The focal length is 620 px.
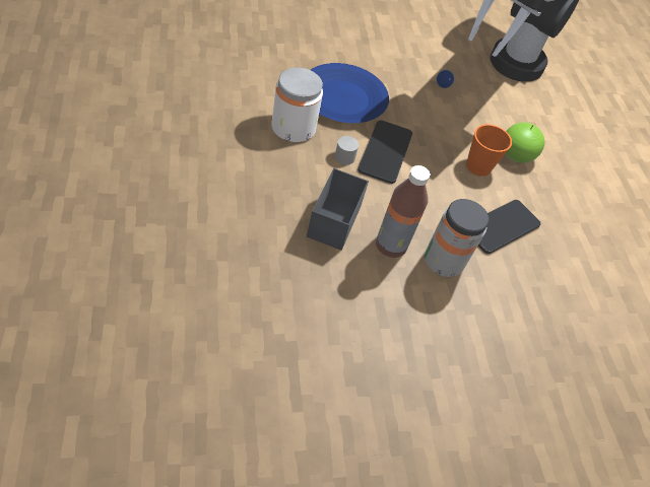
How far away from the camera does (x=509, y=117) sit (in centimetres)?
135.7

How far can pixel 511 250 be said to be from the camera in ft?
3.71

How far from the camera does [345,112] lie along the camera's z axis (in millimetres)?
1278

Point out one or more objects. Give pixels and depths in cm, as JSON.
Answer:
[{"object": "bottle", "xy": [403, 213], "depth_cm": 98.5}, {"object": "cup", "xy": [484, 156], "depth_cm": 118.2}, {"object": "phone", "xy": [507, 225], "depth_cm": 115.3}, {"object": "jar", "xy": [456, 237], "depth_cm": 98.2}]

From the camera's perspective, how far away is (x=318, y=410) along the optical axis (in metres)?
0.89

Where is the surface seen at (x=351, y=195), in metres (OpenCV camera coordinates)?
(0.048, -0.087, 1.118)

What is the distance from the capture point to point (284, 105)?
113.7 cm

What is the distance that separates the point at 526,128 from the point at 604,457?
2.047ft

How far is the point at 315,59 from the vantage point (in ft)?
4.51

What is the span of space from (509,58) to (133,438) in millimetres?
1139

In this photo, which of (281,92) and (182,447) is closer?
(182,447)

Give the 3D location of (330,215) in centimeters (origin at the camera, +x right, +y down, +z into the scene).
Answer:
(1.0, -5.0, 110.8)

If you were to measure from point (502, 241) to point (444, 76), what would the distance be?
16.91 inches

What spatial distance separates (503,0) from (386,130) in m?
0.67

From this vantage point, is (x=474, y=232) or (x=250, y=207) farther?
(x=250, y=207)

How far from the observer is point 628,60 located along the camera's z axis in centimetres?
156.6

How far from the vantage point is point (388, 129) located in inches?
49.64

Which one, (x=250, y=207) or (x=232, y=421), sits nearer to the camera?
(x=232, y=421)
